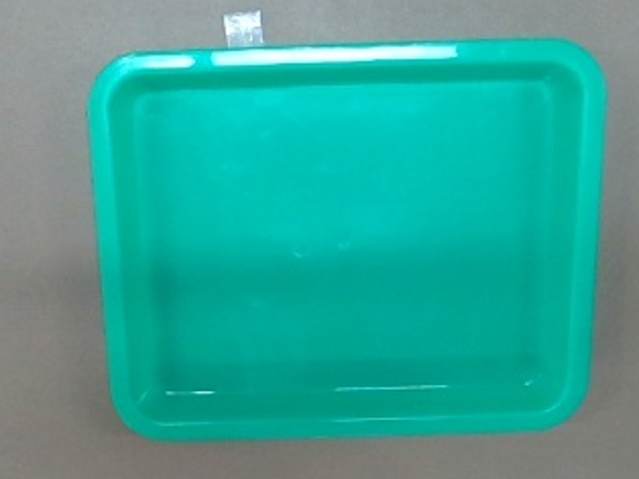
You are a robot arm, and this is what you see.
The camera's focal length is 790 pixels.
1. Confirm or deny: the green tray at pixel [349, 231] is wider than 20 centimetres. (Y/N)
Y
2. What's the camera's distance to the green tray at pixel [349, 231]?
Depth: 54.7 centimetres.
